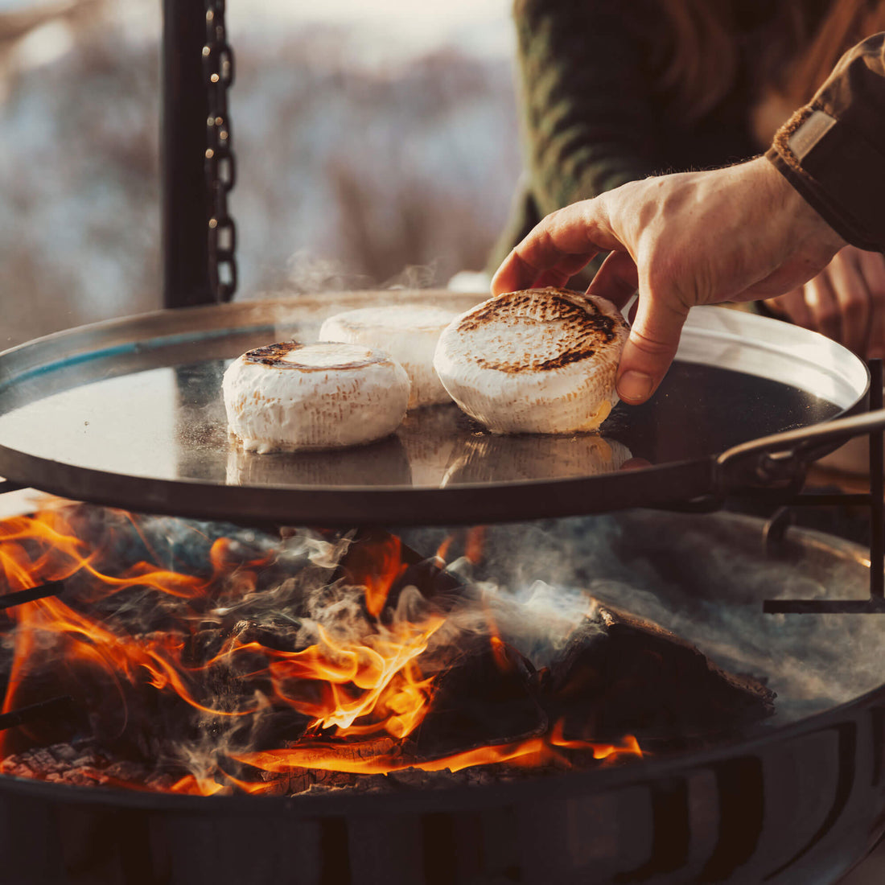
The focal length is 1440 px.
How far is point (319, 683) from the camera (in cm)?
84.6
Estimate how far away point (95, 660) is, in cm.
88.5
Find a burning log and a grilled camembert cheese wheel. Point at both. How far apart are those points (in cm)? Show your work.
Burning log: at (647, 686), depth ≈ 86.1 cm
Grilled camembert cheese wheel: at (534, 360), depth ≈ 81.3 cm
Offset in the image plane ≈ 20.5 cm
Depth offset = 86.1 − 81.3 = 4.8 cm
Straight-line distance = √(offset in the image plane² + depth offset²) = √(20.5² + 4.8²) = 21.1 cm
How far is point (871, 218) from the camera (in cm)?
76.1
